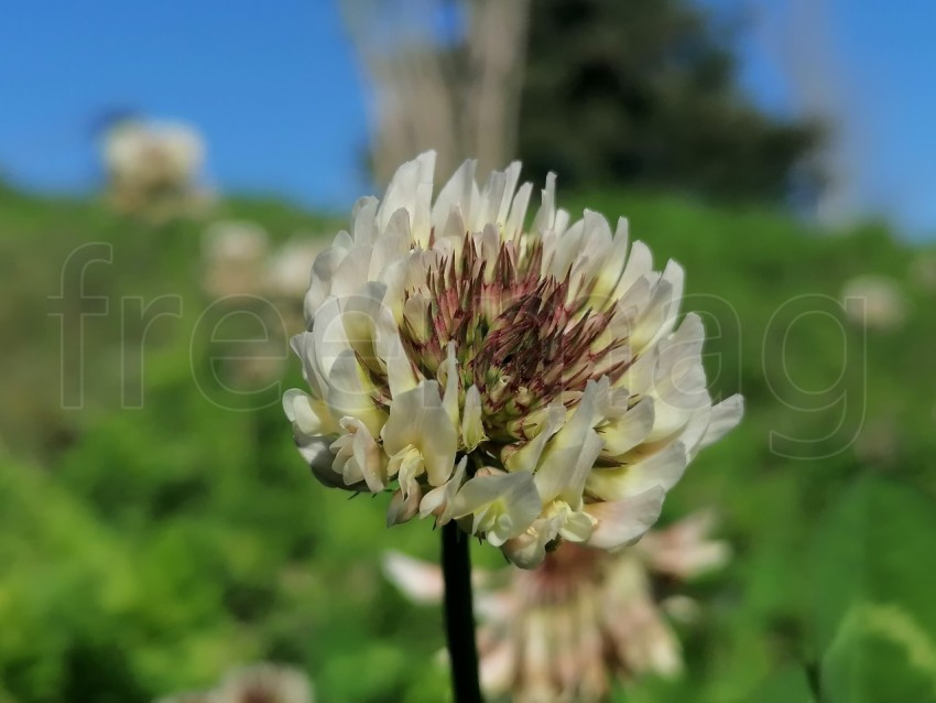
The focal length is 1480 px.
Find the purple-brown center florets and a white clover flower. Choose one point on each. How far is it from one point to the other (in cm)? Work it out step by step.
Purple-brown center florets: at (511, 334), depth ~ 7.0 cm
White clover flower: at (501, 367), depth ~ 7.0 cm
Difference in the image plane ~ 0.2 cm
Depth difference = 7.0 - 7.0 = 0.0 cm
Distance = sqrt(difference in the image plane**2 + depth difference**2) = sqrt(0.2**2 + 0.0**2) = 0.2 cm
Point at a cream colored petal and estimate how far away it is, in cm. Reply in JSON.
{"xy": [570, 454], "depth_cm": 6.6}
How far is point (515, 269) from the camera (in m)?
0.074
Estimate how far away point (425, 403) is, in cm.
6.5
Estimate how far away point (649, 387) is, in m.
0.070
